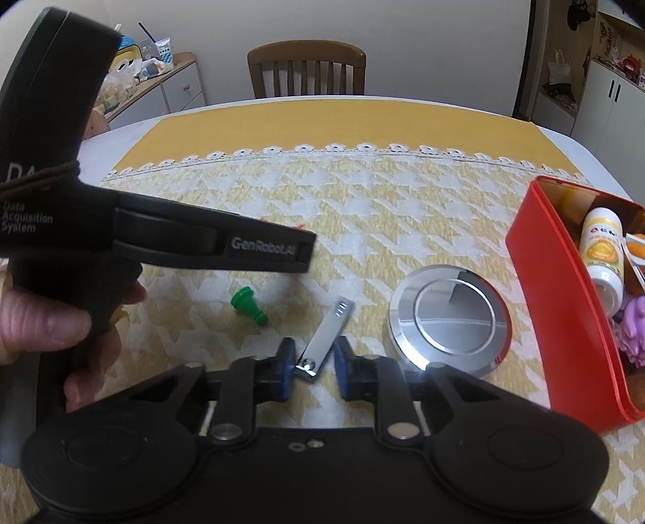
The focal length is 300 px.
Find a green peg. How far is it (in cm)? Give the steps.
Pixel: (248, 304)
Edge pixels: (238, 290), (256, 324)
Size in the image = √((256 − 238)² + (324 − 290)²) = 38 px
Actual size ≈ 2.4 cm
Distance from the camera = focal length × actual size ÷ size in the image = 300 × 2.4 ÷ 38 = 18.9 cm
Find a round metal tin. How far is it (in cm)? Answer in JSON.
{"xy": [450, 318], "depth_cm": 15.0}
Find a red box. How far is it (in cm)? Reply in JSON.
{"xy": [560, 306], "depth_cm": 13.6}
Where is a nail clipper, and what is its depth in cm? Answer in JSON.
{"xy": [324, 338], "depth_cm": 17.0}
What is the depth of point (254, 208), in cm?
25.4
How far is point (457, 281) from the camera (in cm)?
16.5
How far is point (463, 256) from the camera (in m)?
0.207
